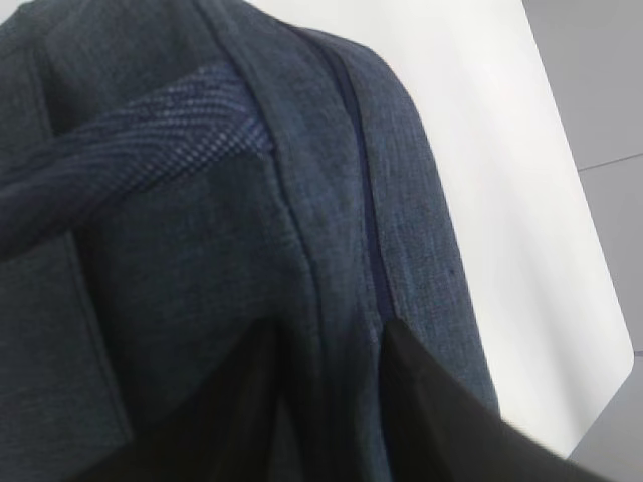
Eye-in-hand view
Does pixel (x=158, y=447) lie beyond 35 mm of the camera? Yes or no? yes
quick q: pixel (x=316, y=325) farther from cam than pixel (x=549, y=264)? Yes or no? no
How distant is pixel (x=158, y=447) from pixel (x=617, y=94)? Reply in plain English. From pixel (x=617, y=94) to pixel (x=158, y=447) it is 682 mm.
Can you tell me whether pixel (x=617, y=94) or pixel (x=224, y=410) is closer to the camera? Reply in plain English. Between pixel (x=617, y=94) and pixel (x=224, y=410), the one more in the foreground is pixel (x=224, y=410).
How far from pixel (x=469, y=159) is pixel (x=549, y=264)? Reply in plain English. The distance of pixel (x=549, y=264) from pixel (x=469, y=159) is about 162 mm.
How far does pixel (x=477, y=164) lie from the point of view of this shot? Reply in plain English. The distance from the camera to pixel (x=477, y=164) is 508 mm.
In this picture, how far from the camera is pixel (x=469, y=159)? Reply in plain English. The distance between the camera and pixel (x=469, y=159) comes out to 501 mm.
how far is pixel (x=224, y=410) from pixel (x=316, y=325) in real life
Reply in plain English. Straight-line distance, pixel (x=316, y=325) to pixel (x=224, y=410): 26 mm.
